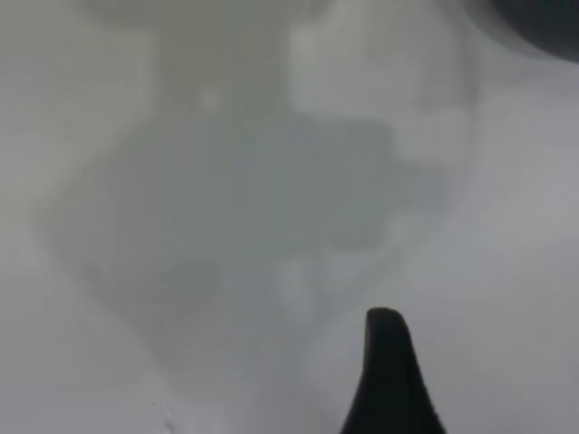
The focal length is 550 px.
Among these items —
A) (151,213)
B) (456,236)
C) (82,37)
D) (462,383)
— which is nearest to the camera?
(82,37)

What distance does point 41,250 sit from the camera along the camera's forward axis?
0.810 feet

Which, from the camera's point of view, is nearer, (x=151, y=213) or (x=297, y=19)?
(x=297, y=19)

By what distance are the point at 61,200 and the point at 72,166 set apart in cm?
1.6

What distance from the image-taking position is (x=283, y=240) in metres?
0.26

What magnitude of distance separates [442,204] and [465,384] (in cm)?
10.5

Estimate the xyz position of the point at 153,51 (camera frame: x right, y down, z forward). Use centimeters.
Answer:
(-5.7, -6.9, 22.4)

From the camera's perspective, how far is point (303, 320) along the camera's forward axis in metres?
0.28

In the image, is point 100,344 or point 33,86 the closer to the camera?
point 33,86

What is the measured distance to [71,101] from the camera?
0.23 metres

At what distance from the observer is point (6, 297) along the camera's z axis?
0.25m

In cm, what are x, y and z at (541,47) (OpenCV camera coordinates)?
(10.4, -7.5, 23.8)

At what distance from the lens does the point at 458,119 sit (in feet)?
0.81

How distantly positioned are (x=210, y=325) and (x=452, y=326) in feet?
0.40

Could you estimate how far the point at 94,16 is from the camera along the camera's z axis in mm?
217

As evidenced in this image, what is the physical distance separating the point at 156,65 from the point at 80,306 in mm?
116

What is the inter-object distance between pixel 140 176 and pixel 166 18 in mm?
66

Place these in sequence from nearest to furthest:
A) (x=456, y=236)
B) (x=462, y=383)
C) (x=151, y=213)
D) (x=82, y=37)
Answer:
(x=82, y=37), (x=151, y=213), (x=456, y=236), (x=462, y=383)

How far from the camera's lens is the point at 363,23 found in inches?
9.00

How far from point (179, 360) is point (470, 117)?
0.588 ft

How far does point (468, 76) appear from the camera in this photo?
0.24 m

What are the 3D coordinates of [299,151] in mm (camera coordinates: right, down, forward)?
(2, -32, 244)

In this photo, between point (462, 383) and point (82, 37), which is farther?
point (462, 383)
